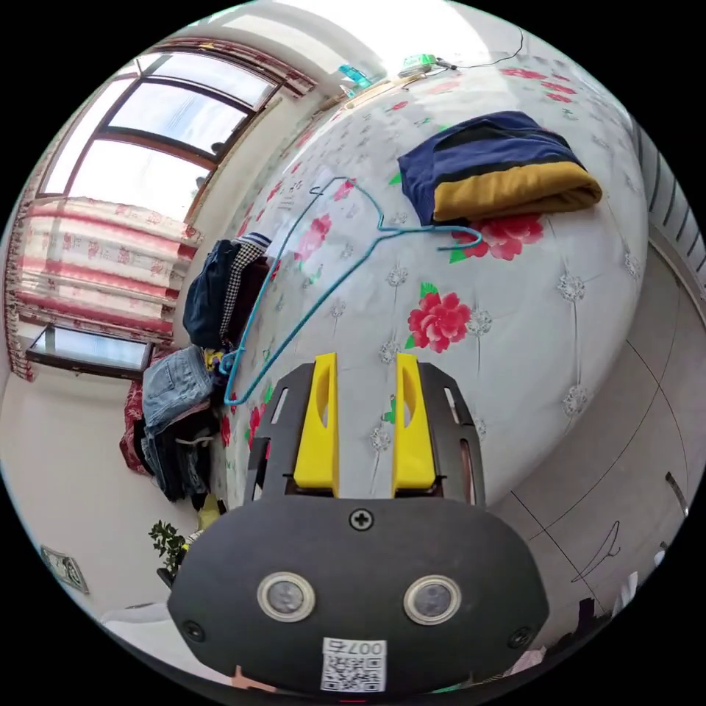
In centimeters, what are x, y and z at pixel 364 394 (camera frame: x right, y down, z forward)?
(1.3, 4.9, 28.3)

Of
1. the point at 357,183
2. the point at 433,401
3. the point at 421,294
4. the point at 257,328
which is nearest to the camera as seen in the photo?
the point at 433,401

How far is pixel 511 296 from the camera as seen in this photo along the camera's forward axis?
183mm

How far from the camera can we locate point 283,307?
0.469 m

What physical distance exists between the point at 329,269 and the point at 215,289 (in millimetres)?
346

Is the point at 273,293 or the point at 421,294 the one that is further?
the point at 273,293

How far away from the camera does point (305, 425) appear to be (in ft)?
0.248

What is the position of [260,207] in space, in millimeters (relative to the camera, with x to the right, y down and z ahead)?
(-508, -819, 869)

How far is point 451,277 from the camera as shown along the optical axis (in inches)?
9.07

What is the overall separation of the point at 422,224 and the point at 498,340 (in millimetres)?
202

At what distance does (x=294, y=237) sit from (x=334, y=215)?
163 mm

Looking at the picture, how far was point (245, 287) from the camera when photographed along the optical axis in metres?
0.555

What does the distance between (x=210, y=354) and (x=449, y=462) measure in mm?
711

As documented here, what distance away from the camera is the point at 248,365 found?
55.7 centimetres

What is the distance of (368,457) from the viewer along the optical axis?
0.851ft

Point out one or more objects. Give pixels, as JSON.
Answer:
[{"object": "blue hanger", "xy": [323, 272]}, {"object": "folded navy-and-mustard garment", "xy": [500, 173]}]

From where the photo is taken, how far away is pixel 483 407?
0.188 meters

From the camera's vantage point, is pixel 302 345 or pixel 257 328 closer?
pixel 302 345
